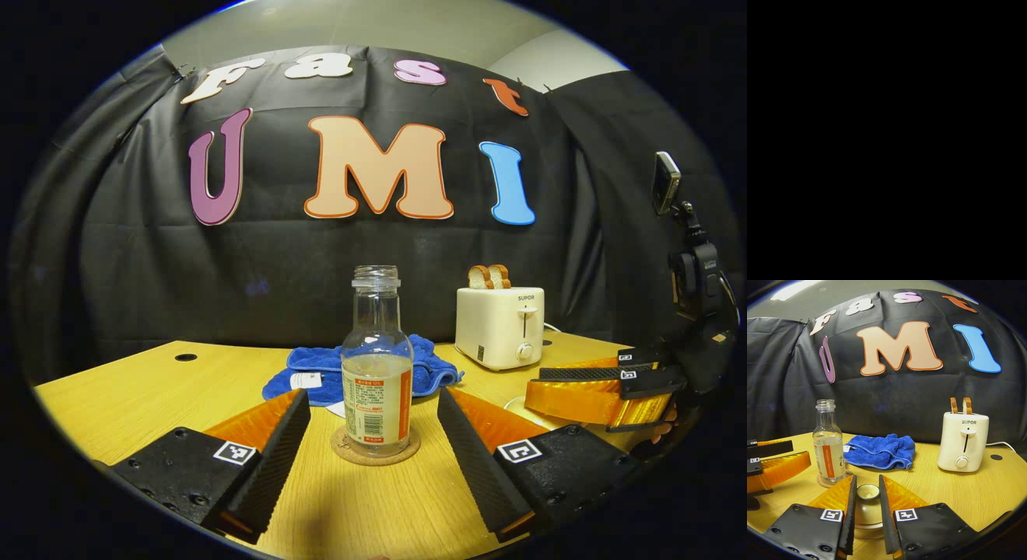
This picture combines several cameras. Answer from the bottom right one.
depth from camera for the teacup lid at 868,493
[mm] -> 111 millimetres.
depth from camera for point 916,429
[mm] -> 582 millimetres.
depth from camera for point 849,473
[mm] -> 283 millimetres.
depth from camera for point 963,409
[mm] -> 402 millimetres.
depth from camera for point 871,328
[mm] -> 520 millimetres.
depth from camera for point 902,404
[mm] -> 574 millimetres.
